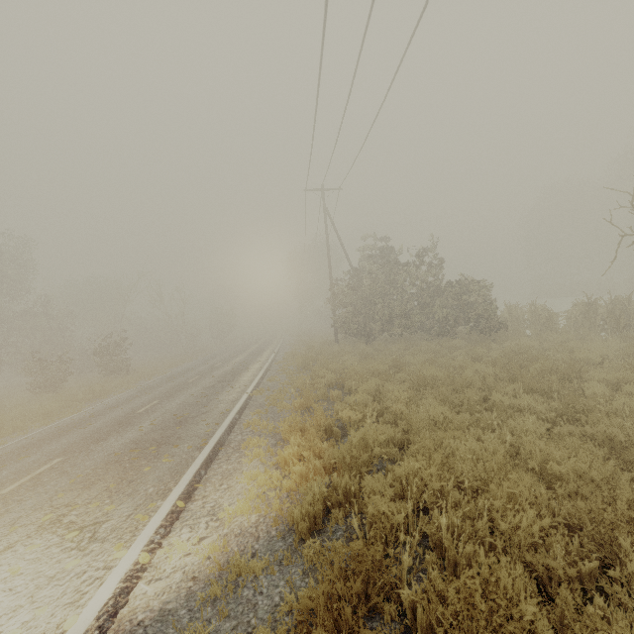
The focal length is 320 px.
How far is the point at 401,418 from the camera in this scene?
731 cm

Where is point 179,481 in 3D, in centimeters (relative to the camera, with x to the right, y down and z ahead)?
(-244, 293, 564)

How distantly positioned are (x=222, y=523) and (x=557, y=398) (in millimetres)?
7172

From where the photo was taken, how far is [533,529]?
314 centimetres

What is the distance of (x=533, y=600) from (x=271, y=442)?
5.45 m

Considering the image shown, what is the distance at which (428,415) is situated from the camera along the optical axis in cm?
712

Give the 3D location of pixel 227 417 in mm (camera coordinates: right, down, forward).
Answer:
(-2587, 2902, 9148)

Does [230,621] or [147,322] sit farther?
[147,322]

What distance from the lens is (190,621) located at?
3.07 meters

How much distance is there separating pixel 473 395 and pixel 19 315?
3462 centimetres

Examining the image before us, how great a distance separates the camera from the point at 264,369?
1722cm

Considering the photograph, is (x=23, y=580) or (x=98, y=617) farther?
(x=23, y=580)

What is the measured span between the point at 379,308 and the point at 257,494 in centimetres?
1467

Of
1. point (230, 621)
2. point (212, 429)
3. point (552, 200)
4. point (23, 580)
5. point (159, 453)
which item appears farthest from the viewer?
point (552, 200)

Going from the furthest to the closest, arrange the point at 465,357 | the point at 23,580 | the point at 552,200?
the point at 552,200 > the point at 465,357 > the point at 23,580

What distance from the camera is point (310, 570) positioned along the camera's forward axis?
11.4 feet

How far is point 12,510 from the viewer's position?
17.3 ft

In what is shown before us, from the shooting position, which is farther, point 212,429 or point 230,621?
point 212,429

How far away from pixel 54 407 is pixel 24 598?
13.6 metres
